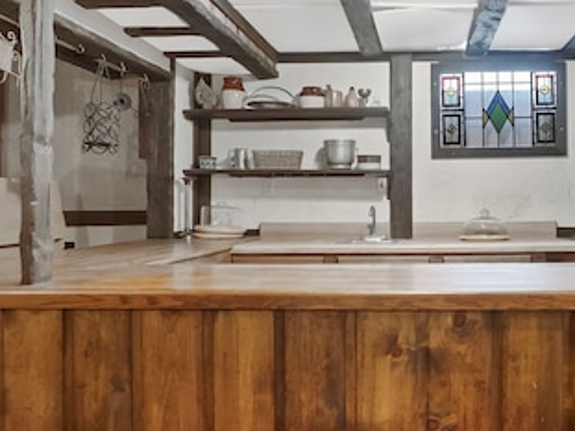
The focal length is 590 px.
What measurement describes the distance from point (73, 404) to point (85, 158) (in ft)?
11.5

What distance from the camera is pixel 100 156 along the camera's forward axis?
4.84 meters

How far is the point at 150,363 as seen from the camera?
1.56 m

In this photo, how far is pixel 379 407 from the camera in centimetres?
144

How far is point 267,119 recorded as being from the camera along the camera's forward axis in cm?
449

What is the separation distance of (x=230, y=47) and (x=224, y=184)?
1296 millimetres

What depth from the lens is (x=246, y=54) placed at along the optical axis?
3.87 m

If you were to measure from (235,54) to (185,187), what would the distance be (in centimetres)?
118

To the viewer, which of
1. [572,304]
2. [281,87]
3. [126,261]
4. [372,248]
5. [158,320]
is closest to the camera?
[572,304]

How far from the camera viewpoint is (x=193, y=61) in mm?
4432

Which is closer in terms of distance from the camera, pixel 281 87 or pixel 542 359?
pixel 542 359

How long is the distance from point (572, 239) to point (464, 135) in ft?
3.64

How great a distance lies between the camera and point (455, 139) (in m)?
4.30

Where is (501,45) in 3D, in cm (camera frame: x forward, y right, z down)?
(394, 153, -122)

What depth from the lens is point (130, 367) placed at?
1.57m

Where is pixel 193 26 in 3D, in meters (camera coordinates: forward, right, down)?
(3.26, -0.49, -1.02)

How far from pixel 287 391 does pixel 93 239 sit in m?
3.73

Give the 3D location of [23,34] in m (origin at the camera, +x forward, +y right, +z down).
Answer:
(1.79, -0.72, -0.51)

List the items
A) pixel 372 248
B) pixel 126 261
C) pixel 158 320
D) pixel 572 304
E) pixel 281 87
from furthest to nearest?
pixel 281 87 → pixel 372 248 → pixel 126 261 → pixel 158 320 → pixel 572 304

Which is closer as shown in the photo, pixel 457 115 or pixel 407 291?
pixel 407 291

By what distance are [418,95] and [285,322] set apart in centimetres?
327

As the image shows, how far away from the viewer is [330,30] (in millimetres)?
3844
